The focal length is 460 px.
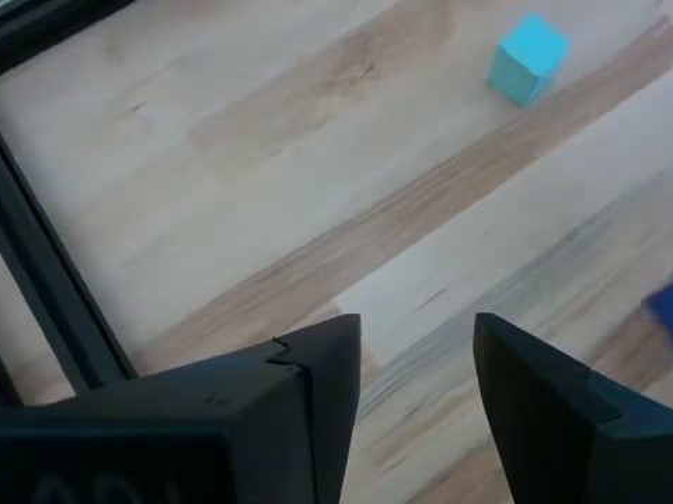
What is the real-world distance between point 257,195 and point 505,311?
0.485ft

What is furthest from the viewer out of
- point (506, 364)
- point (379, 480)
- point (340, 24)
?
point (340, 24)

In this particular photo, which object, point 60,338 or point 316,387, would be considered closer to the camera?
point 316,387

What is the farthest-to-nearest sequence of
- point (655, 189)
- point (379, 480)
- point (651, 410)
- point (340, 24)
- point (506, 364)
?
1. point (340, 24)
2. point (655, 189)
3. point (379, 480)
4. point (506, 364)
5. point (651, 410)

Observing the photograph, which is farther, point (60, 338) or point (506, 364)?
point (60, 338)

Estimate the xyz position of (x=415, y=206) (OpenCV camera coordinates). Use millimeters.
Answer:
(44, -25, 247)

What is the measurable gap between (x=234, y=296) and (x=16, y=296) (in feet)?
0.38

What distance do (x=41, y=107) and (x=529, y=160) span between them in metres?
0.28

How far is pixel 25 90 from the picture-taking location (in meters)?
0.28

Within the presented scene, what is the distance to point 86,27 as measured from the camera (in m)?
0.29

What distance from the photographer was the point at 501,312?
0.23 meters

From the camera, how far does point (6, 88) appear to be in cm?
28.2

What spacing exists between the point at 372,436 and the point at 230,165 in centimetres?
16.3

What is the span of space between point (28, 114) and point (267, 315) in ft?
0.61

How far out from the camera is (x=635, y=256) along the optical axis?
0.23 m

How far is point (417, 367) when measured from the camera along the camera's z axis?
8.97 inches

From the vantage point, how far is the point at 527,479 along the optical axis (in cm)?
7.4

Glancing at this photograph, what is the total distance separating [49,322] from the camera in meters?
0.23

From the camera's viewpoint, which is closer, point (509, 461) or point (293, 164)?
point (509, 461)

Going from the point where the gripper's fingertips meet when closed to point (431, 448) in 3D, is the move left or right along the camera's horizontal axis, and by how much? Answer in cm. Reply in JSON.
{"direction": "right", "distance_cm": 2.7}

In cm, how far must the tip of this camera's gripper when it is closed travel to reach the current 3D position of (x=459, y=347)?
13.1

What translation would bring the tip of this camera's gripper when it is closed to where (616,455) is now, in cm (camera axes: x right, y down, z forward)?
(1.3, 0.4, -5.8)

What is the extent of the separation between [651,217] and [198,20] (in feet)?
0.95

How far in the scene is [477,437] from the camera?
0.22m

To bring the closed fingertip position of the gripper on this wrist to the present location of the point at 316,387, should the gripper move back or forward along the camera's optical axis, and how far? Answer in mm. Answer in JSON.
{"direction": "back", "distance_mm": 41}

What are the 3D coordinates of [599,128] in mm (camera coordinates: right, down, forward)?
(152, -72, 250)

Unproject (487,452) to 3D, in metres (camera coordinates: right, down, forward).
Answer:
(0.074, 0.099, 0.216)
